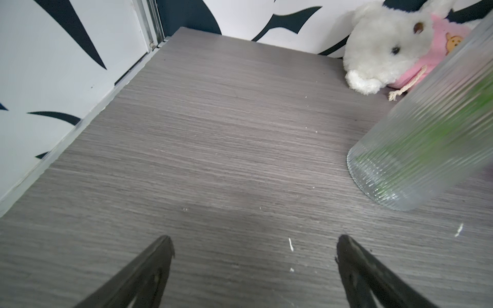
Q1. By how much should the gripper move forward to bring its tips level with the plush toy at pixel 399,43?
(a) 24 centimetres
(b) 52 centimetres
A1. a

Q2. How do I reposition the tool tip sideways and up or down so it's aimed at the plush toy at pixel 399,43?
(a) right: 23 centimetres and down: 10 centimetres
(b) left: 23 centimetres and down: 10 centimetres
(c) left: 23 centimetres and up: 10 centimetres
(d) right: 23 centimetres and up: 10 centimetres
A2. d

